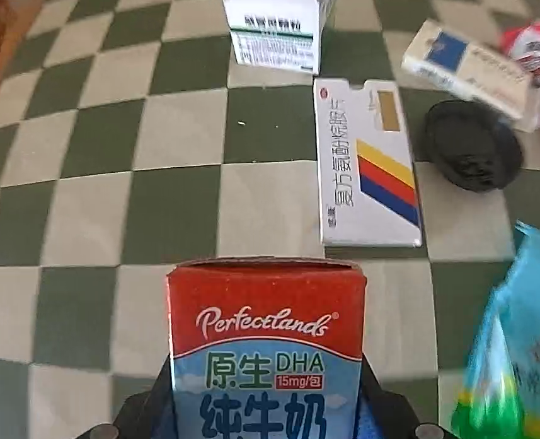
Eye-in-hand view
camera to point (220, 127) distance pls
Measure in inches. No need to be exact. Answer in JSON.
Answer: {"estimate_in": 14}
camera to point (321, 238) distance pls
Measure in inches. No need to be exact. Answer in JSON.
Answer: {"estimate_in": 12}
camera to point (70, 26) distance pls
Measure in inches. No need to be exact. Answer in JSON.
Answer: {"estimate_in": 17}
